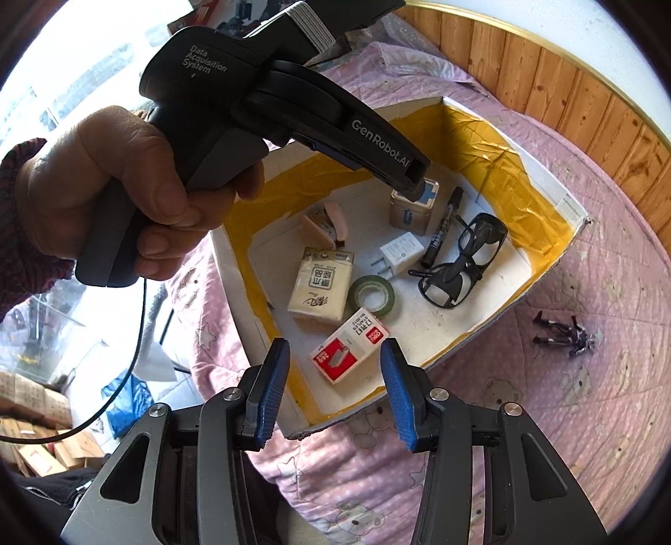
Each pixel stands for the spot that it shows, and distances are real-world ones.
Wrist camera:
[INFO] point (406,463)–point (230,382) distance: 19.5 cm
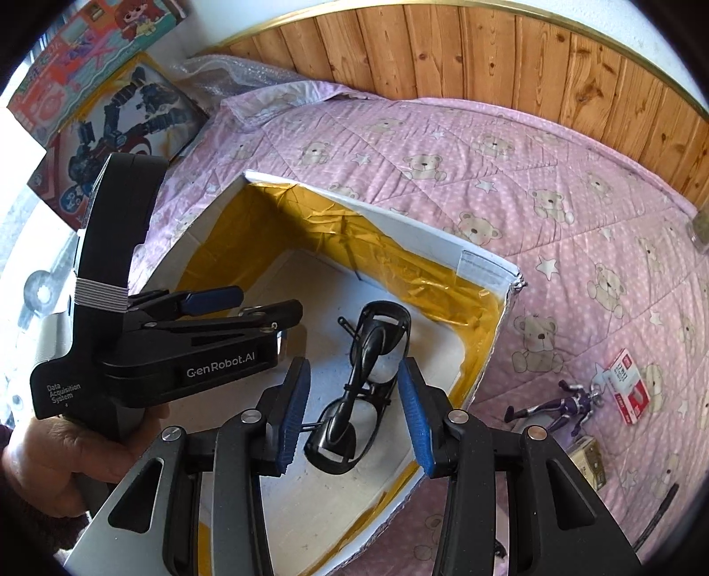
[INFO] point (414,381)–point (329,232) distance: 14.2 cm
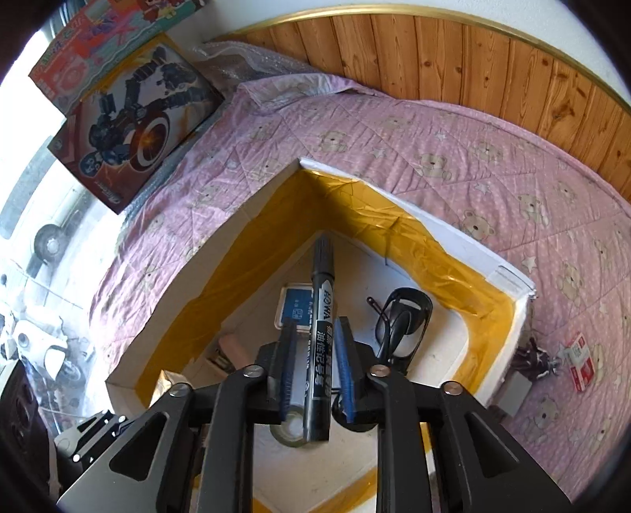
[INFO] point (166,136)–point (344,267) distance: 58.4 cm
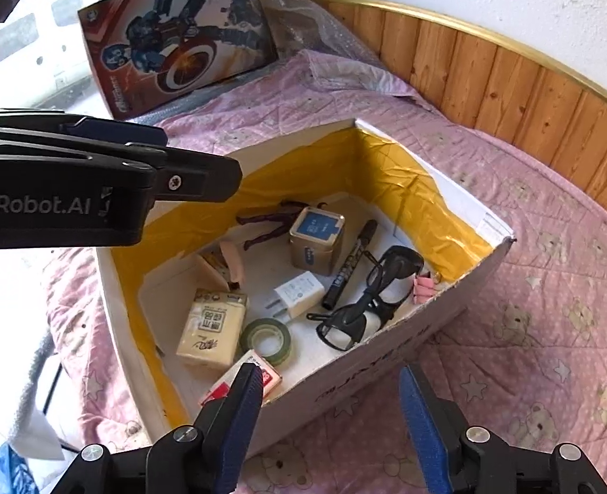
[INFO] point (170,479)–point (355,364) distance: 14.7 cm
